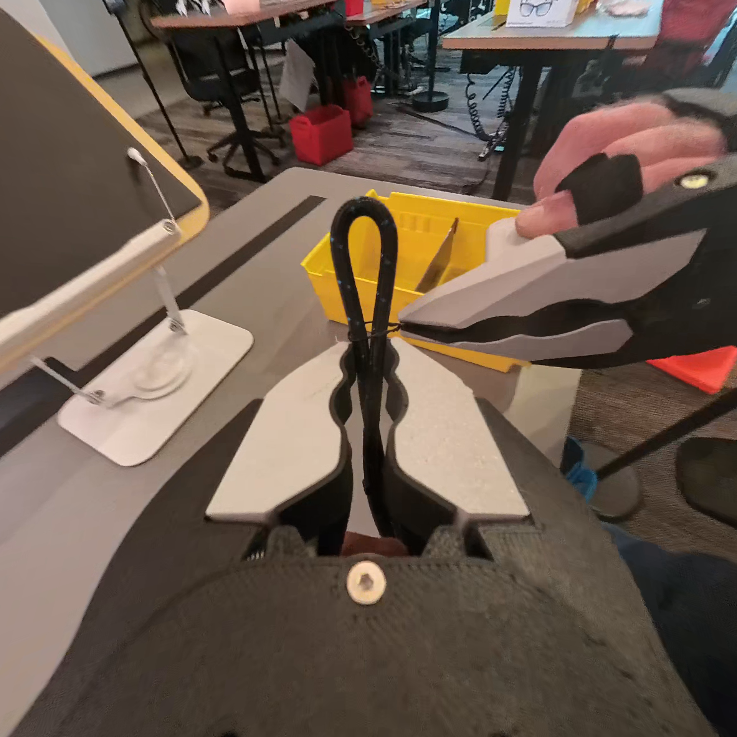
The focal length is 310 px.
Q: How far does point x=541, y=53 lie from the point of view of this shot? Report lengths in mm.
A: 1207 millimetres
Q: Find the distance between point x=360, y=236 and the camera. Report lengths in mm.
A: 496 millimetres
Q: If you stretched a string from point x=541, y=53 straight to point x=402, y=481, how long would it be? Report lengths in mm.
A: 1821 millimetres
